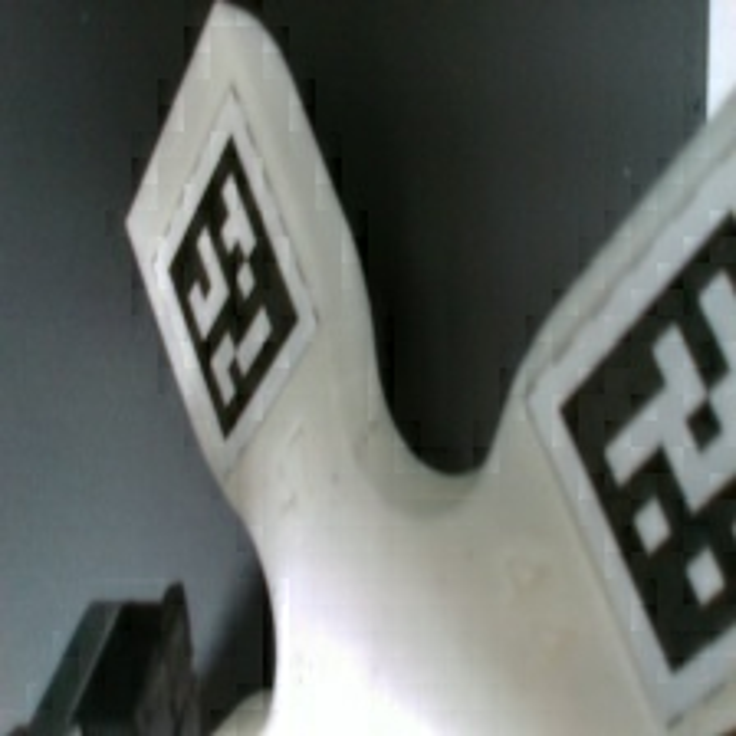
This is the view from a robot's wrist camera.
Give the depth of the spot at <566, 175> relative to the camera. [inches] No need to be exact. Around 4 inches
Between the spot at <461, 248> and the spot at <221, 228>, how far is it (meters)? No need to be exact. Around 0.05 meters
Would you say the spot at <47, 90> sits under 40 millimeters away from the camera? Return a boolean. False
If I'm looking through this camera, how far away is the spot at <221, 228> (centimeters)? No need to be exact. Around 8 centimeters
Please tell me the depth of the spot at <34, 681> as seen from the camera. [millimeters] Around 111 millimeters
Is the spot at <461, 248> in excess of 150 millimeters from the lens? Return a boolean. False
